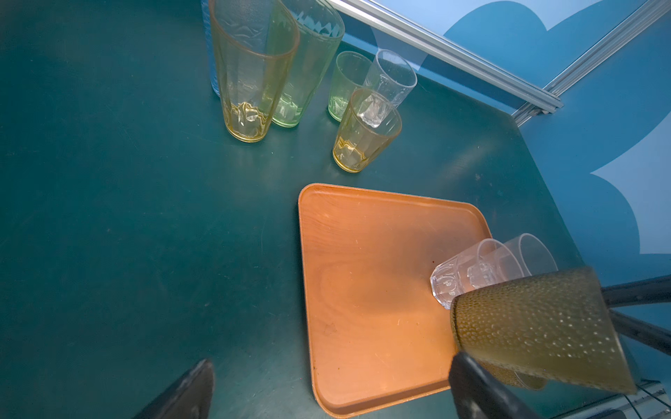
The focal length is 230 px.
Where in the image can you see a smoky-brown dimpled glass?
(537, 326)

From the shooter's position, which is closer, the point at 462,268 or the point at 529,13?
the point at 462,268

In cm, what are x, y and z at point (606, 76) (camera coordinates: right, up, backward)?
(69.9, 36.8, -59.9)

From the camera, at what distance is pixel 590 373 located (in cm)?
14.4

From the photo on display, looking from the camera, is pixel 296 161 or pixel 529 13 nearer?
pixel 296 161

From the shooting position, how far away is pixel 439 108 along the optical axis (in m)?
0.58

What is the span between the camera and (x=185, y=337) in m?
0.22

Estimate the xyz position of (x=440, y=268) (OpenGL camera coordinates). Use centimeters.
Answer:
(16.7, -5.4, -35.6)

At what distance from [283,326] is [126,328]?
5.56 inches

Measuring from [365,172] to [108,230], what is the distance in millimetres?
338

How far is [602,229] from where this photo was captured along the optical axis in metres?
0.58

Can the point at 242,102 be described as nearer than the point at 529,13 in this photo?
Yes

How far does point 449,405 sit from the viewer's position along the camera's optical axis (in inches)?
11.79

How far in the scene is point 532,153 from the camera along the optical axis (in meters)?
0.73

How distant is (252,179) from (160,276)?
14.6 cm

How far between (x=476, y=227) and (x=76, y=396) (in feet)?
1.87

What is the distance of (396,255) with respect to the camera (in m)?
0.35

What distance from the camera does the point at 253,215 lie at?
0.965 feet

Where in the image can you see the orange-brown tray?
[362, 271]
